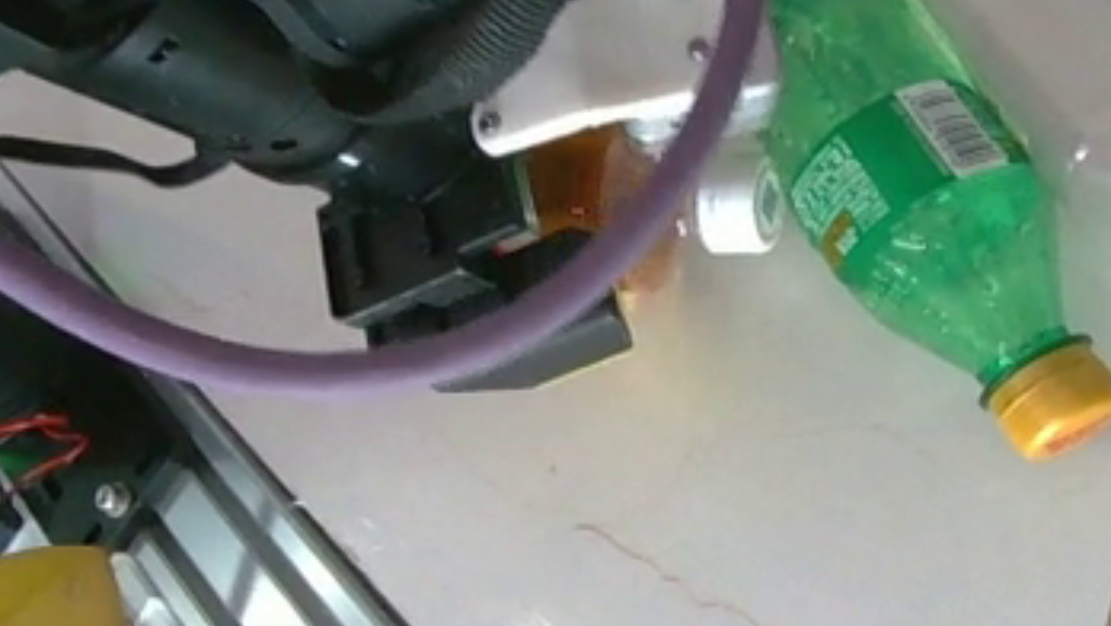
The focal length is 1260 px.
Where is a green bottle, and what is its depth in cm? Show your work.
Pixel: (917, 196)
Edge pixels: (834, 268), (1012, 139)
Span in the image = sqrt((1012 - 834)^2 + (268 - 139)^2) = 220 px
Physical span: about 5.7 cm
Distance = focal length * physical span / span in the image = 1260 * 5.7 / 220 = 32.6 cm
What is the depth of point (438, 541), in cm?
42.2
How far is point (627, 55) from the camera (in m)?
0.254
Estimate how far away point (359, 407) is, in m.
0.459
